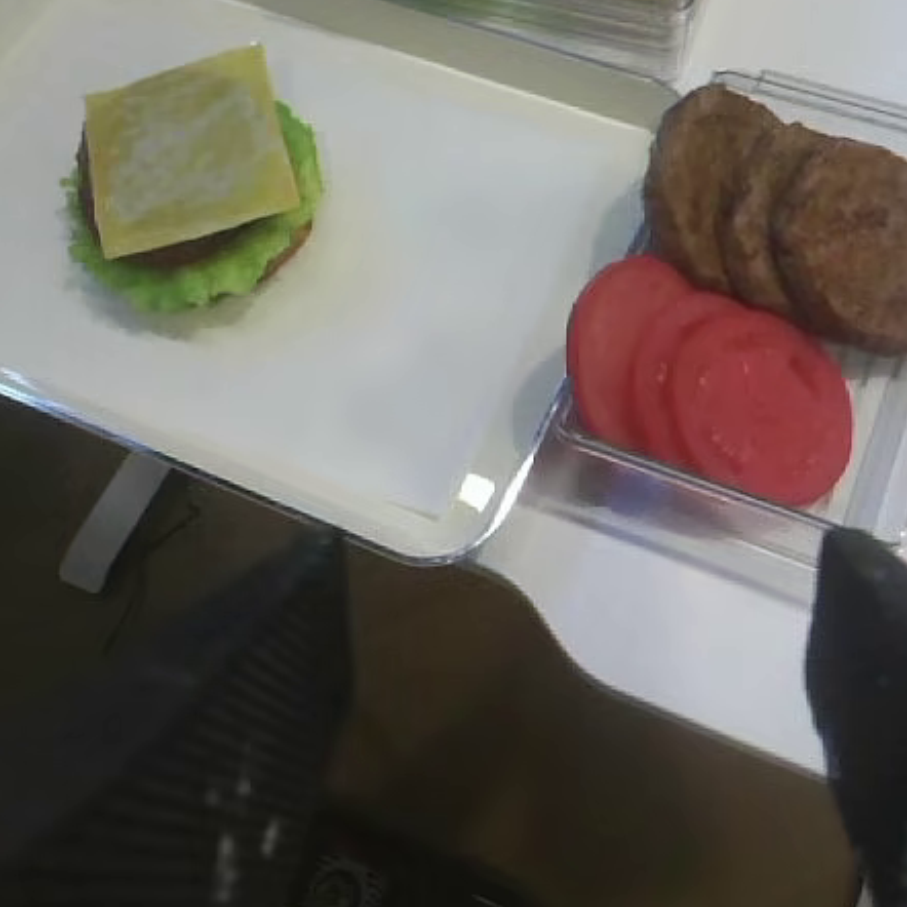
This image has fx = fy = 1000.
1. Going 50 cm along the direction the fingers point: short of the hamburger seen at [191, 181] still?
No
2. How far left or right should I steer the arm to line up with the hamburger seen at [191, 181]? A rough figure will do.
Left 16 cm
